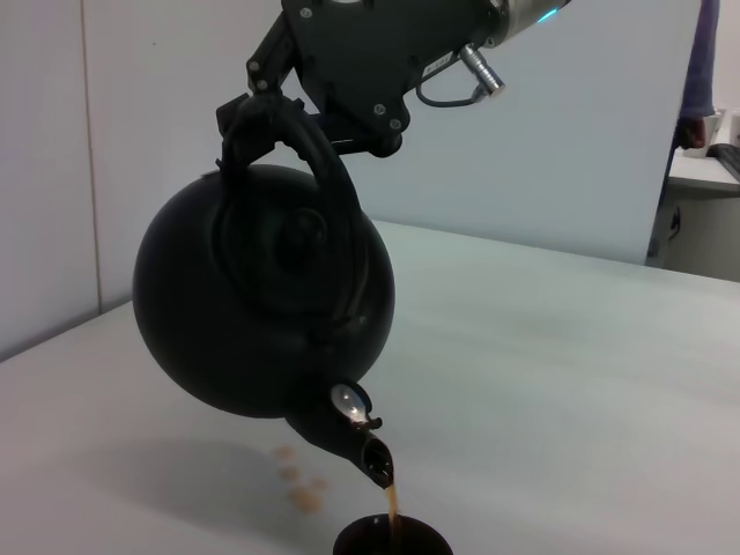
* **more distant: pixel (530, 436) or pixel (413, 198):** pixel (413, 198)
* **dist pixel (449, 427) to pixel (42, 141):** 34.6 cm
* **distance camera to pixel (526, 41):** 79.2 cm
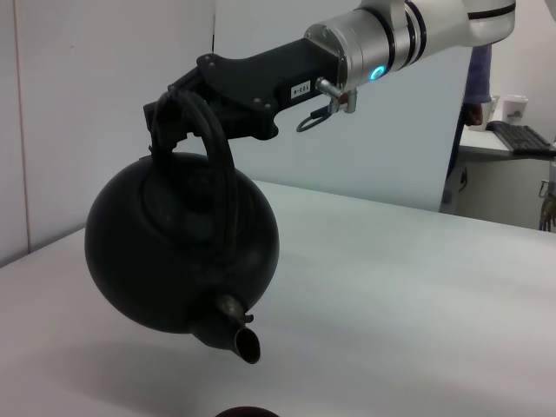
* **more distant: pixel (69, 371) or the handle at (213, 143):** pixel (69, 371)
* **dist pixel (336, 224) to the handle at (213, 143):** 44.0 cm
* **distance camera to pixel (67, 266):** 54.9 cm
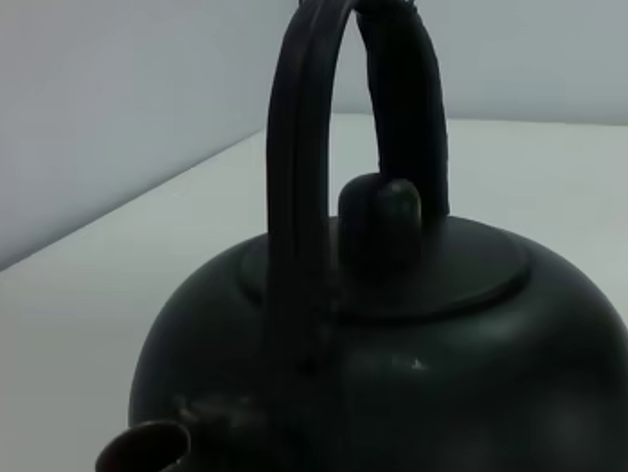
* **more distant: the handle at (409, 103) or the pot at (430, 444):** the handle
* **dist the pot at (430, 444) to the handle at (409, 103):** 10.6 cm
* **distance camera to pixel (504, 247):** 28.5 cm
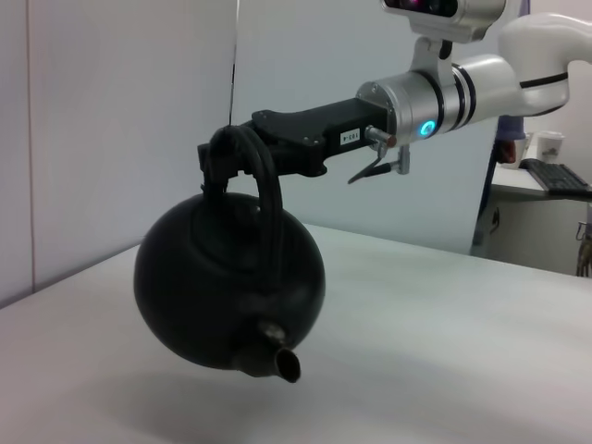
* **more distant: the handle at (264, 198) or the keyboard at (554, 177):** the keyboard
* **dist the handle at (264, 198) to the keyboard at (554, 177):** 208.1 cm
* **distance camera to the teapot at (227, 288):** 33.5 cm
